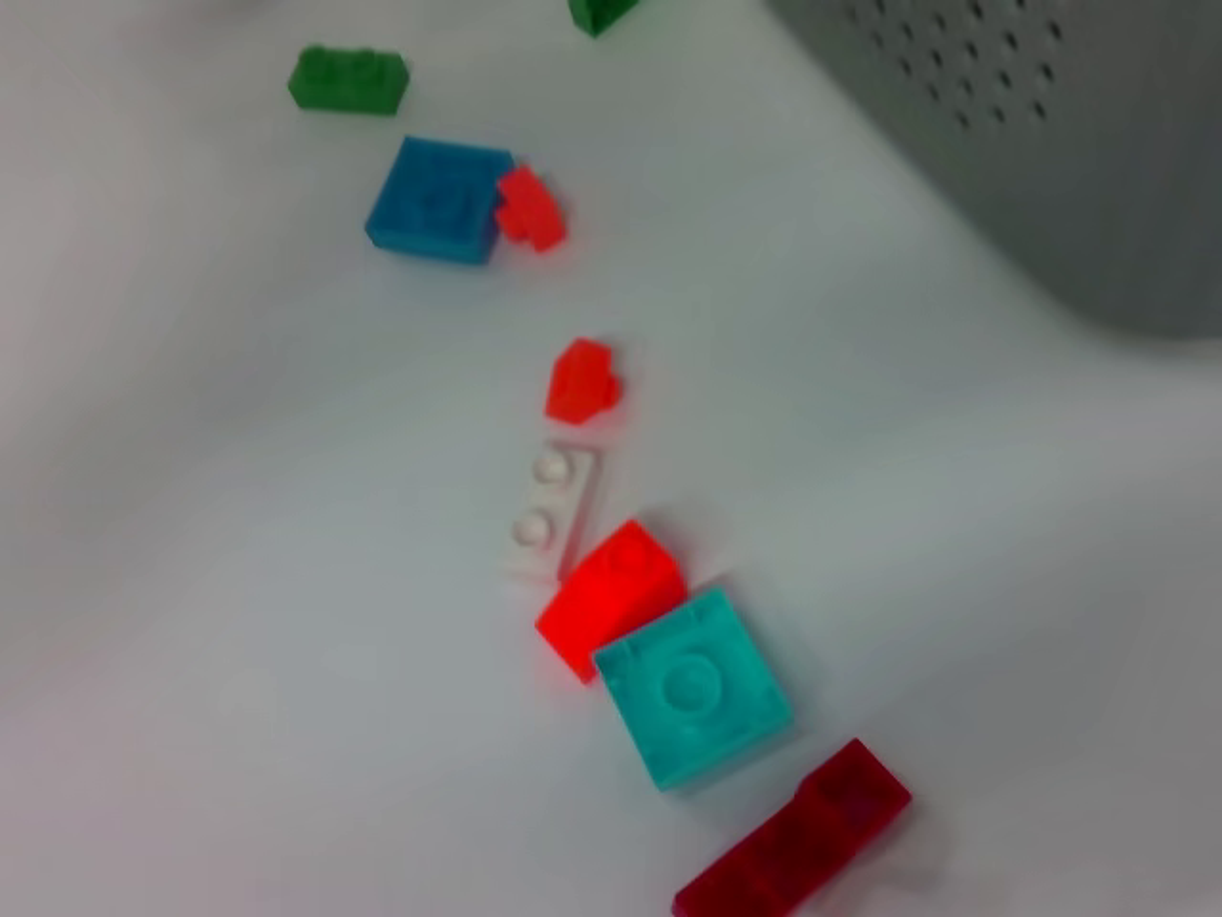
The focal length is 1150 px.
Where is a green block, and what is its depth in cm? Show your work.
Location: (346, 79)
Endpoints: (291, 75), (407, 85)
Size in pixels = √((407 − 291)² + (85 − 75)²) = 116 px
Physical size ≈ 3.4 cm
Depth = focal length × physical size ÷ size in pixels = 1150 × 3.4 ÷ 116 = 33.7 cm
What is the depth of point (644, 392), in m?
0.28
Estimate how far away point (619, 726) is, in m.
0.25
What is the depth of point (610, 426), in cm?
28.1
